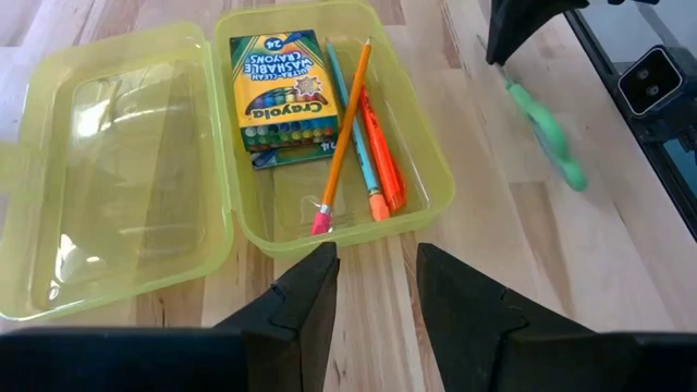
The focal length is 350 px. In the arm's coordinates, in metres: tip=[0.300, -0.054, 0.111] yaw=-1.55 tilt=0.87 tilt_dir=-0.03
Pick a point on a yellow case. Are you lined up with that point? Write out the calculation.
Yellow case: at (429, 163)
Where the gripper would land, going straight down: (356, 327)
Gap right in the picture ≈ 0.054 m
Gap up in the picture ≈ 0.116 m
Picture right, in the arm's axes = (cos(yaw), sin(yaw)) = (cos(-1.55), sin(-1.55)) = (0.021, -1.000)
Picture up, in the arm's axes = (-sin(yaw), cos(yaw)) = (1.000, 0.021)
Move = gap right · picture right + gap up · picture up = 0.054 · (0.021, -1.000) + 0.116 · (1.000, 0.021) = (0.117, -0.052) m
Goal = tip + move = (0.300, -0.054) + (0.117, -0.052) = (0.417, -0.106) m
Length of the move = √(0.117² + (-0.052)²) = 0.128 m
Lined up (within 0.02 m)? 0.128 ≥ 0.02, so no
